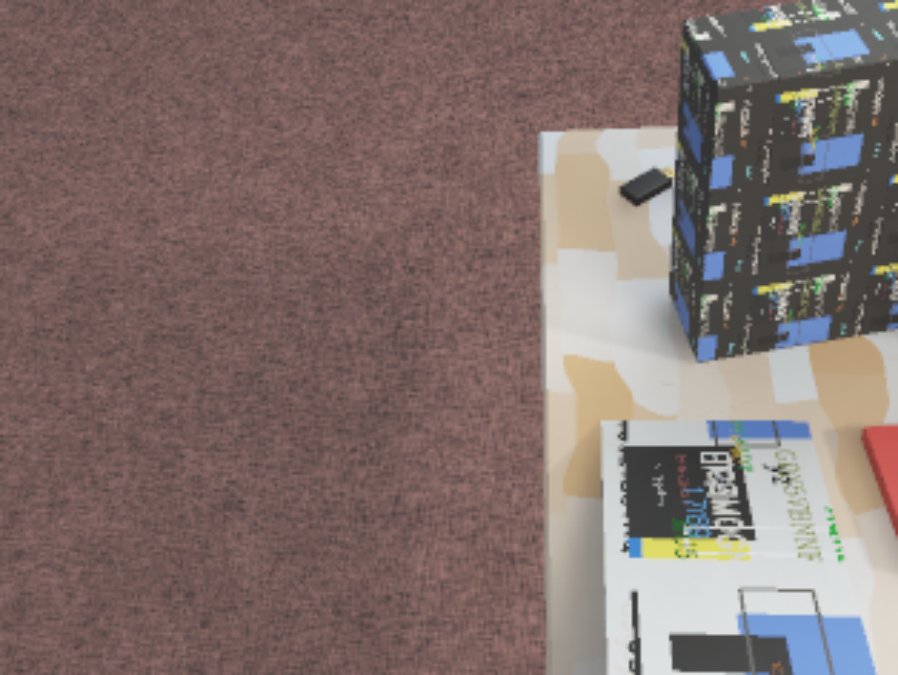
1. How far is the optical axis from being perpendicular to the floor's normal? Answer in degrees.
approximately 48 degrees
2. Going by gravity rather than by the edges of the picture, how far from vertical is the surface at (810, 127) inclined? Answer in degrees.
approximately 0 degrees
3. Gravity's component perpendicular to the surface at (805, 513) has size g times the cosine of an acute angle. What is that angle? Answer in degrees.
approximately 17 degrees
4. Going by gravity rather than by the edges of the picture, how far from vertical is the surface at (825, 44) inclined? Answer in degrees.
approximately 90 degrees
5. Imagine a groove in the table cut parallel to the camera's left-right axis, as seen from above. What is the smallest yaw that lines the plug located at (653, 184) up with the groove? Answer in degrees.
approximately 35 degrees
